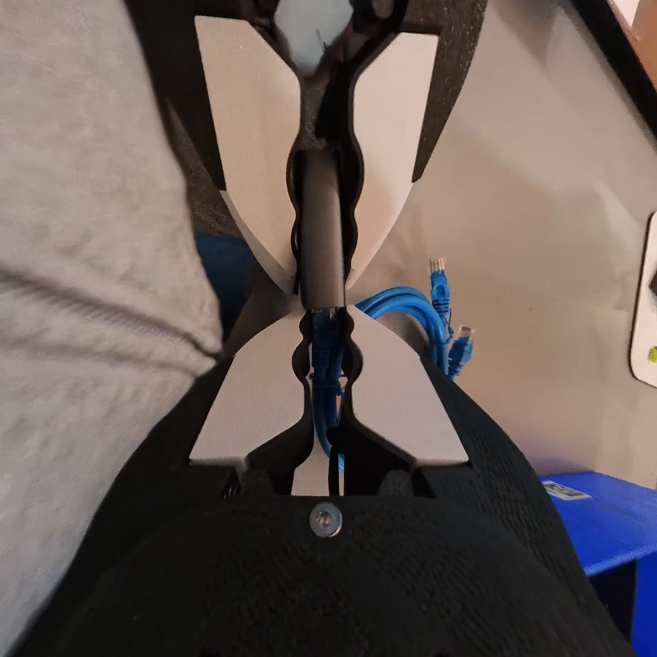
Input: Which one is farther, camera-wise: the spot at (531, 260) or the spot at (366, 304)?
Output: The spot at (531, 260).
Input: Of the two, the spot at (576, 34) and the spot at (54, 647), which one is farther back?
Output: The spot at (576, 34).
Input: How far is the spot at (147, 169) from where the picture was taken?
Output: 74 mm.
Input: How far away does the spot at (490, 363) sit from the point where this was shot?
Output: 247 mm.
